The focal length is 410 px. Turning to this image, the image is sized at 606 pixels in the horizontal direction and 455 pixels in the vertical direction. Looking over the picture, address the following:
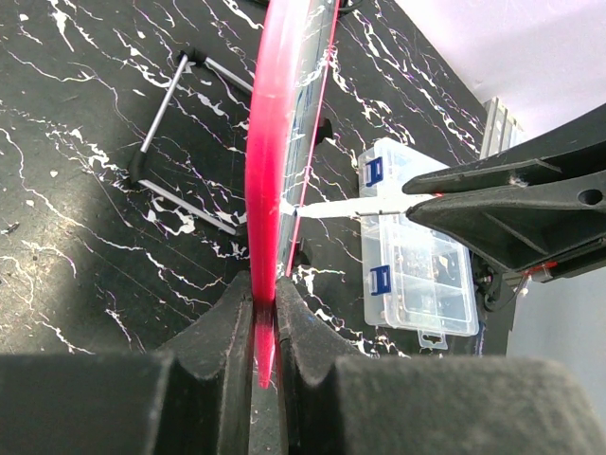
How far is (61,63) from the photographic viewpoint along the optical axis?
0.29m

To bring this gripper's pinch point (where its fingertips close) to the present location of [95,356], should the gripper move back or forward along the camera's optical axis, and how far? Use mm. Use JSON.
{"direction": "back", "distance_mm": 116}

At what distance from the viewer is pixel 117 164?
30.1cm

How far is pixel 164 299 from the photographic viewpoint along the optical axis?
0.970ft

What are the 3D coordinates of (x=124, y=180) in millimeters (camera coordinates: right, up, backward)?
(-136, 36, -301)

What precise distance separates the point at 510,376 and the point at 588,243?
229 mm

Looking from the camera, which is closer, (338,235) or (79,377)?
(79,377)

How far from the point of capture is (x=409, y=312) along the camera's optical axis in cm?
39.8

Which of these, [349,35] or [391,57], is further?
[391,57]

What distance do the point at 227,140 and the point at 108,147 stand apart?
0.11 meters

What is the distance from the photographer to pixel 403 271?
1.344 ft

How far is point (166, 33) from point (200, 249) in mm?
201

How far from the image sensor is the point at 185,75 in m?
0.36

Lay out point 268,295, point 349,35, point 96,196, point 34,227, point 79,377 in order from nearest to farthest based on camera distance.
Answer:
1. point 79,377
2. point 268,295
3. point 34,227
4. point 96,196
5. point 349,35

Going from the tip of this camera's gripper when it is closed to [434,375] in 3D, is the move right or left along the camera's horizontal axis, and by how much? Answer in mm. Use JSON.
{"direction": "right", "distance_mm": 25}

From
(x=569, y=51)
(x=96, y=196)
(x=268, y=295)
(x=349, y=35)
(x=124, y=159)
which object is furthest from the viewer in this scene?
(x=569, y=51)

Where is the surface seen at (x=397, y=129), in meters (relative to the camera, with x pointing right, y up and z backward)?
(0.123, 0.129, -0.550)

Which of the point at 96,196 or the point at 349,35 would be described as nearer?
the point at 96,196

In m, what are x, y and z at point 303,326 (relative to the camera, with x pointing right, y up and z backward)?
(0.000, -0.022, -0.093)

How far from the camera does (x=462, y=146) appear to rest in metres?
0.65

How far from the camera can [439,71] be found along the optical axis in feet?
2.20

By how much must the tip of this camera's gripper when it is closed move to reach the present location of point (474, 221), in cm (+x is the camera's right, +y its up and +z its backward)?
(10.6, 2.2, -7.9)

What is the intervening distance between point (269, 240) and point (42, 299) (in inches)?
8.78

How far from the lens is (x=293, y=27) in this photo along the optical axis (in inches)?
3.00

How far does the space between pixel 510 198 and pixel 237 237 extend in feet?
0.70

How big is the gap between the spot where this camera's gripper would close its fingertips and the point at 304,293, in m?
0.23

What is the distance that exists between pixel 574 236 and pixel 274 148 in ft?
0.68
